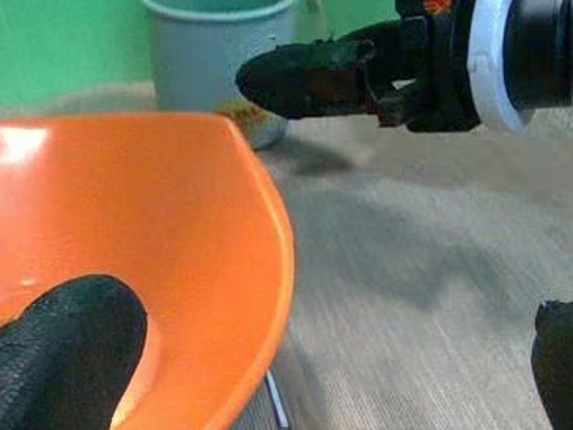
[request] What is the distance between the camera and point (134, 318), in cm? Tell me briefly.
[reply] Roughly 9.5 centimetres.
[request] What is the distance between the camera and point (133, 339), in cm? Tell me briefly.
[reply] Roughly 9.4 centimetres.
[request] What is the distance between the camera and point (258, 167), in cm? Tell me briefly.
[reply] Roughly 23.6 centimetres.
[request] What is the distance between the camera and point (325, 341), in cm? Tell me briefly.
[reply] Roughly 25.7 centimetres.
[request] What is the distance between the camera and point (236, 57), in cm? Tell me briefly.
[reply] Roughly 33.4 centimetres.
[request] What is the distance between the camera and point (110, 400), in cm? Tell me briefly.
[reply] Roughly 8.7 centimetres.
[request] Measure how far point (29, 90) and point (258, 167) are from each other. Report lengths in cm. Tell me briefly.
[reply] Around 25.4 centimetres.
